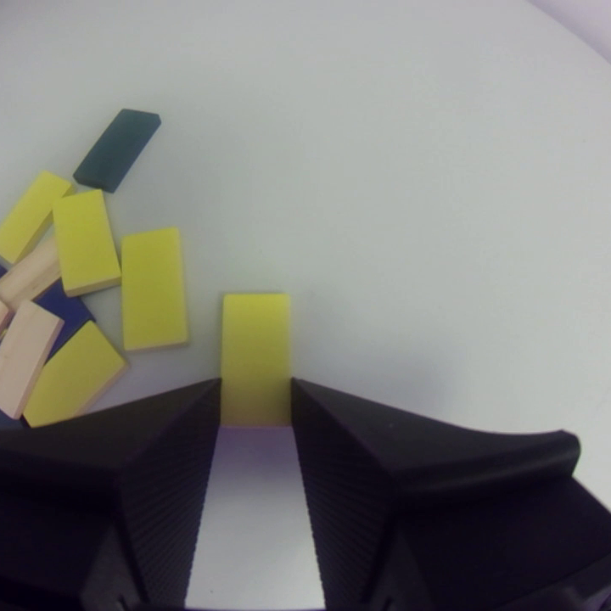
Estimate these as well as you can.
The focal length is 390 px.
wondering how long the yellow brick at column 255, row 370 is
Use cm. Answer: approx. 4.1 cm
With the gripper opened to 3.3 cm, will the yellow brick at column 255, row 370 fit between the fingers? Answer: yes
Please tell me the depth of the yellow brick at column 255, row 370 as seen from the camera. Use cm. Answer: approx. 12.2 cm
